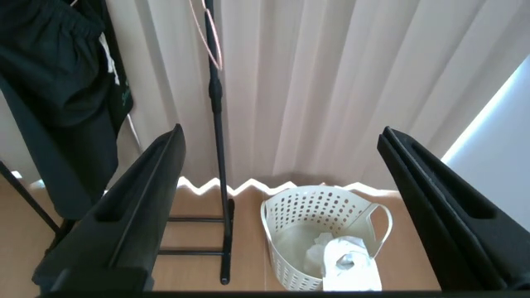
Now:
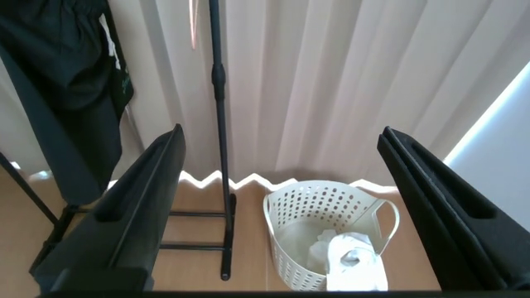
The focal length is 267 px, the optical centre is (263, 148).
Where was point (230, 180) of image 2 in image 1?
[228, 186]
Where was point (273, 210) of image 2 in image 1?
[270, 215]
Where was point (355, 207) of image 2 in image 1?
[350, 211]
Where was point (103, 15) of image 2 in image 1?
[102, 34]
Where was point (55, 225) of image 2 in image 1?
[57, 233]
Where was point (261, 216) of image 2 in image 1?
[258, 221]
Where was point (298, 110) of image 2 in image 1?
[293, 117]
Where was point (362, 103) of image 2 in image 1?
[355, 109]
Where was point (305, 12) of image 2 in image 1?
[297, 23]
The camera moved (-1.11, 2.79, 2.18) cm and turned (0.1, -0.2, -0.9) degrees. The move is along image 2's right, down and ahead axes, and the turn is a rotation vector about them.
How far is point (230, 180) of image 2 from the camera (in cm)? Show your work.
Match in image 1: (228, 186)
Lens distortion: small
Without the rotation = (228, 186) rotated by (-0.1, 0.2, 0.9) degrees = (228, 186)
Disparity in y = 186 − 180 = 6 px, too small to triangulate
Depth ≈ 137.4 cm
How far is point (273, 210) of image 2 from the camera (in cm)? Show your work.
Match in image 1: (270, 215)
Lens distortion: small
Without the rotation = (270, 215) rotated by (-0.1, 0.2, 0.9) degrees = (270, 216)
Disparity in y = 216 − 210 = 6 px, too small to triangulate
Depth ≈ 102.1 cm
